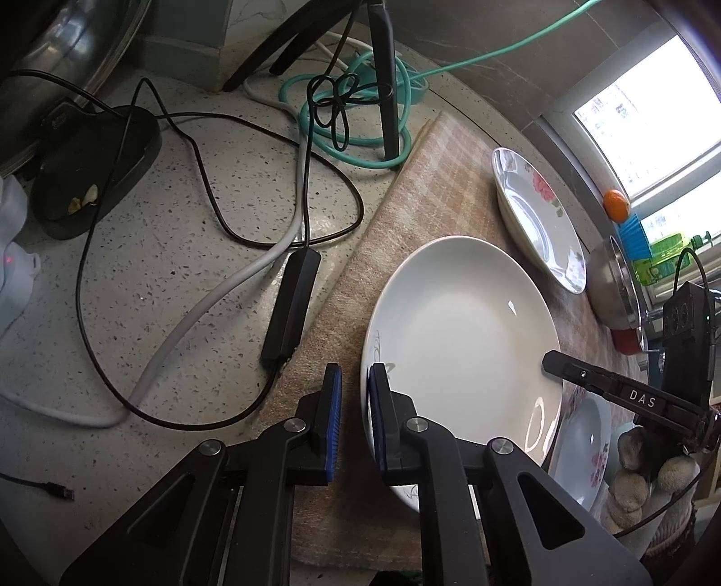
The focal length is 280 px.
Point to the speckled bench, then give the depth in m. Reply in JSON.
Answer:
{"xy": [179, 225], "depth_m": 0.155}

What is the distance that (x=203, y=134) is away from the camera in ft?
0.587

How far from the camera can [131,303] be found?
0.427 feet

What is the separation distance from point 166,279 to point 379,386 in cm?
14.1

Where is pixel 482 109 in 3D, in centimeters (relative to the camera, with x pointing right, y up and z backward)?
(21.4, 32.1, -35.1)

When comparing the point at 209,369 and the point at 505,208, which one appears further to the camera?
the point at 505,208

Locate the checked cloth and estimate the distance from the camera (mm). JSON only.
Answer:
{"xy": [441, 179], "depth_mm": 219}

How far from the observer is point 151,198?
150 mm

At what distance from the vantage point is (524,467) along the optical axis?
0.177ft

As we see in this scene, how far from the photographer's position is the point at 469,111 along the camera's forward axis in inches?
14.36

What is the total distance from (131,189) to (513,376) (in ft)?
1.069

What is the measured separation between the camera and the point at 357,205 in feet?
0.708

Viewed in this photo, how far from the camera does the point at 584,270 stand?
9.74 inches

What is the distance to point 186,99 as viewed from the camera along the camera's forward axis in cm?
18.0

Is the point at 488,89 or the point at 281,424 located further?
the point at 488,89

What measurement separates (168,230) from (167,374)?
3.68 inches

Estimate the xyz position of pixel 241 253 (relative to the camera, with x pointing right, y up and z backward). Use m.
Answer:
(-0.074, 0.030, -0.168)

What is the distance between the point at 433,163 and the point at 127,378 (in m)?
0.280

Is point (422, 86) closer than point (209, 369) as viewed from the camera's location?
No
